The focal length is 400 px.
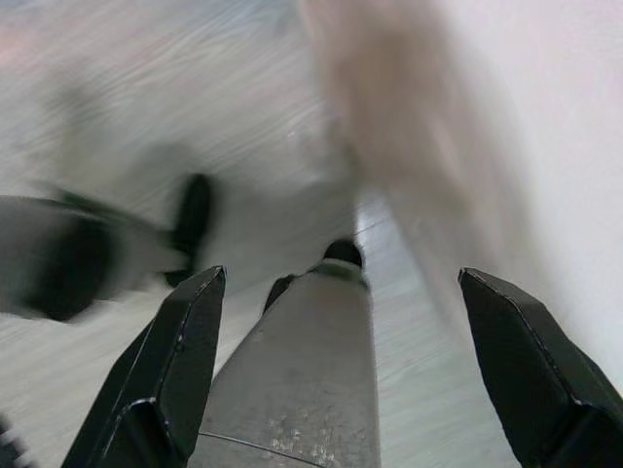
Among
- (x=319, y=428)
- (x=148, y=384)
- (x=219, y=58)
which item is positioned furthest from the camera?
(x=219, y=58)

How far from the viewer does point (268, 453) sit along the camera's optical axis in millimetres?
120

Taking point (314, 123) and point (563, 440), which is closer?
point (563, 440)

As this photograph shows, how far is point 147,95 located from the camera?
64.3 cm

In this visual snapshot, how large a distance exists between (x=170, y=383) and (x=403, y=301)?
626mm

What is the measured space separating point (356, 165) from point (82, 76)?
474mm

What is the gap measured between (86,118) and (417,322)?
64.9 cm

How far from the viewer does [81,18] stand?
0.64 metres

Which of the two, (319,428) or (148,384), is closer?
(148,384)

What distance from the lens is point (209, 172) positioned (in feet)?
2.14

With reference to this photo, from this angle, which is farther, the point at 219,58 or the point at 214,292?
the point at 219,58

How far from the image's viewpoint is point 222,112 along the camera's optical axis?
2.110ft

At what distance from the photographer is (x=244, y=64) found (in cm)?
63.6

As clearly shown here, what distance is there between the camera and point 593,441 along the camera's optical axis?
6.6 centimetres

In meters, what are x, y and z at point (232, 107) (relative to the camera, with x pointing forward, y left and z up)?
(0.643, 0.130, 0.198)

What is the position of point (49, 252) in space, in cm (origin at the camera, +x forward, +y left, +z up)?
(29.9, 20.0, -1.7)

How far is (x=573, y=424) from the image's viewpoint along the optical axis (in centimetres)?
6.7

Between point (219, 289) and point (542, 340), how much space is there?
2.97 inches

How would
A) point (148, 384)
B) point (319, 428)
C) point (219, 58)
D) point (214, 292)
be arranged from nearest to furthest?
point (148, 384)
point (214, 292)
point (319, 428)
point (219, 58)

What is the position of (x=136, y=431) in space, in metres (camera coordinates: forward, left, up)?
(0.065, 0.029, -0.033)

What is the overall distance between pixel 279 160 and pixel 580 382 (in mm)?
608

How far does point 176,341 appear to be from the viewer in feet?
0.25
